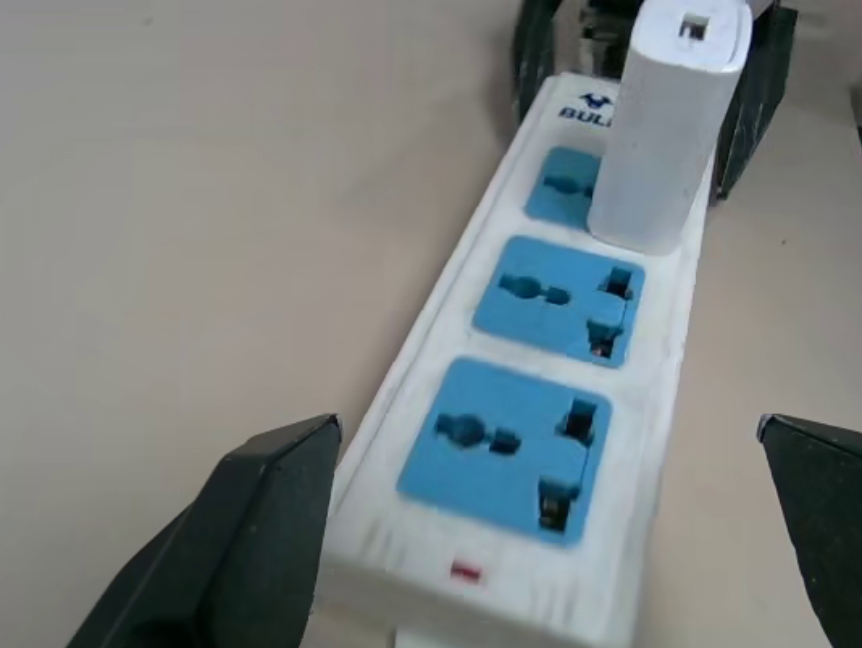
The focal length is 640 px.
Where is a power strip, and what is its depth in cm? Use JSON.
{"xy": [497, 480], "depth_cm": 11.7}
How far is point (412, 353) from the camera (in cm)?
13.6
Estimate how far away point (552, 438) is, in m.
0.123
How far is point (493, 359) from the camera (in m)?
0.136
